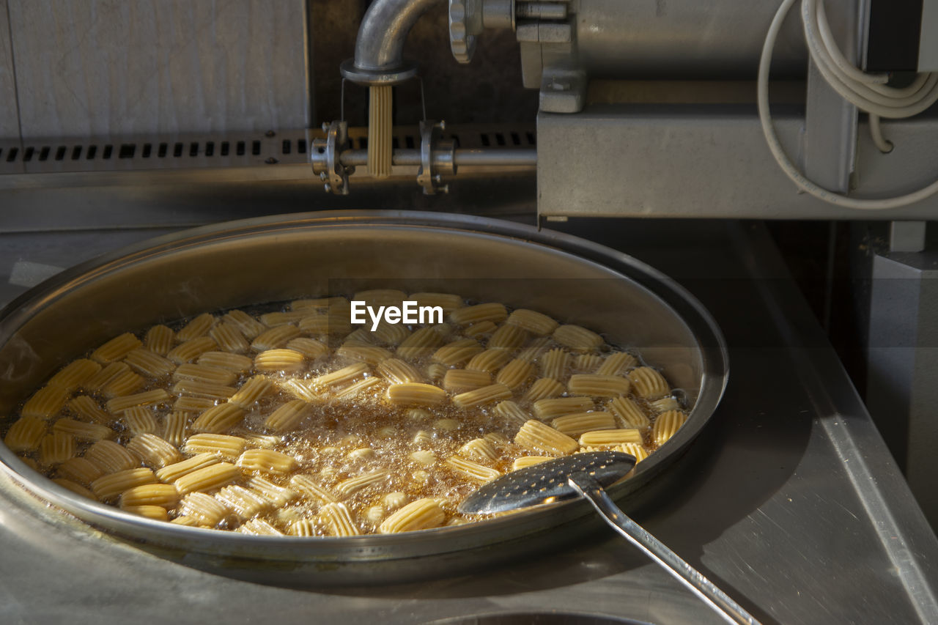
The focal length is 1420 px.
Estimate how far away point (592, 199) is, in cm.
129.2
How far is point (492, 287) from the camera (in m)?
1.528
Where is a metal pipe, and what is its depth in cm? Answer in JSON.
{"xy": [458, 157], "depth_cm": 139.6}
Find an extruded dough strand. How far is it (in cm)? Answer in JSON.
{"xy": [415, 517], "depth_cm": 117.1}
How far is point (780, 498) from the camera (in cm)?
114.2
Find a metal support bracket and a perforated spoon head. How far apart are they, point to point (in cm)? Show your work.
Metal support bracket: at (331, 157), depth ≈ 138.0 cm
Perforated spoon head: at (547, 481), depth ≈ 112.9 cm
Gap across the image ≈ 34.7 cm
Depth gap = 138.0 - 112.9 = 25.1 cm
Distance = √(gap across the image² + depth gap²) = √(34.7² + 25.1²) = 42.8 cm
